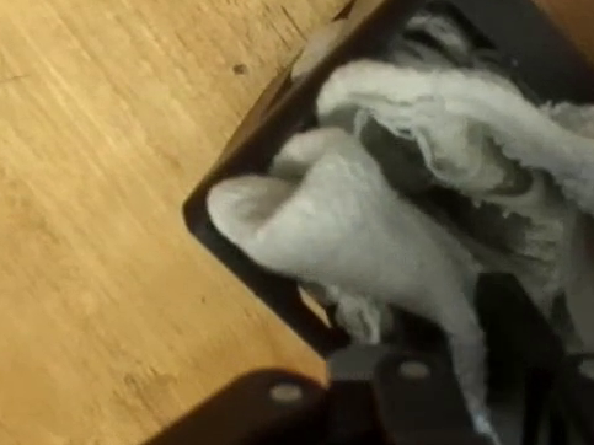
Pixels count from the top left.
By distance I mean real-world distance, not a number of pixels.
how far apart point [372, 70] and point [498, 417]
62 millimetres
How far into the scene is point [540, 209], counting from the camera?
169 millimetres
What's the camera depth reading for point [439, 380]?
126 millimetres
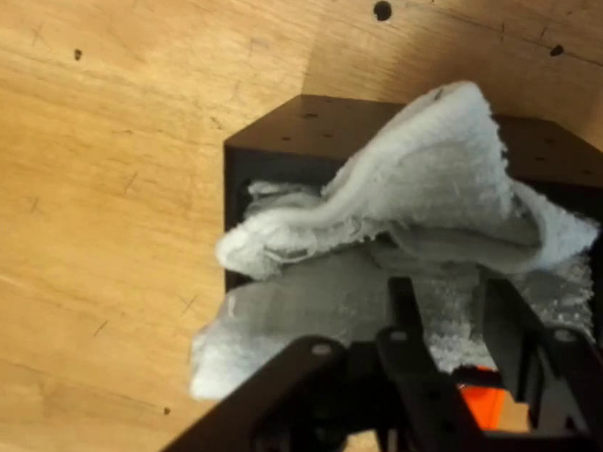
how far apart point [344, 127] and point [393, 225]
57 millimetres
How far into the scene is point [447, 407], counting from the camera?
91 millimetres
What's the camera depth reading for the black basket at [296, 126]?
201 millimetres
